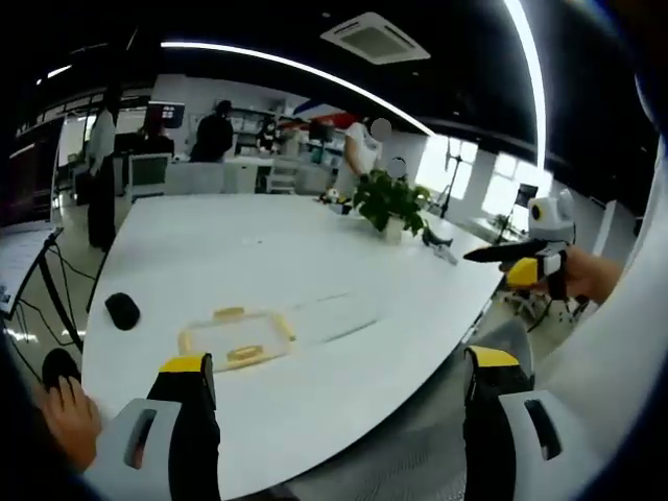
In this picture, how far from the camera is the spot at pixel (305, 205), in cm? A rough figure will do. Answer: 121
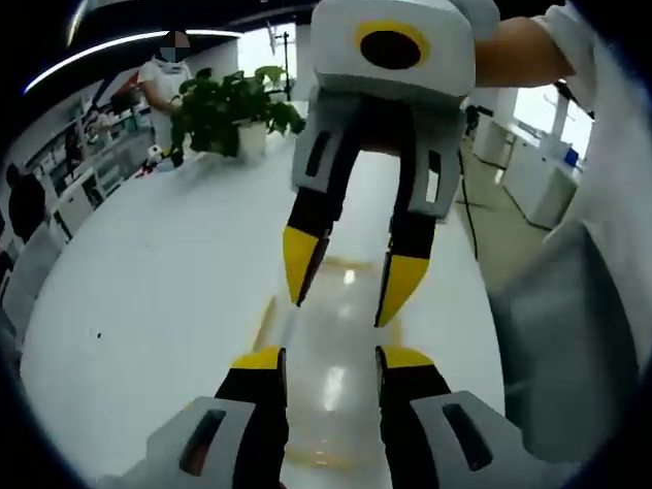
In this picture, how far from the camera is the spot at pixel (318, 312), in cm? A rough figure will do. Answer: 25
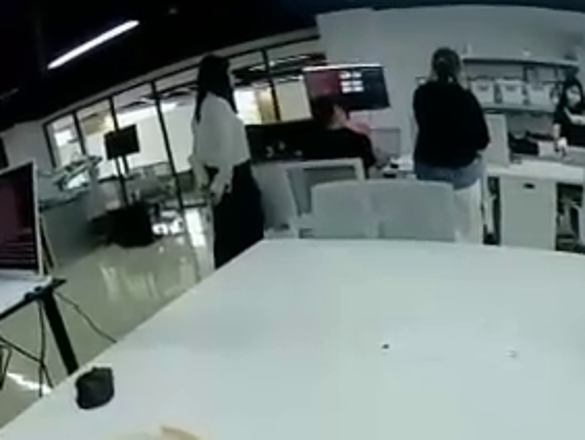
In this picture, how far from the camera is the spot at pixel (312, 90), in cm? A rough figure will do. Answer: 307
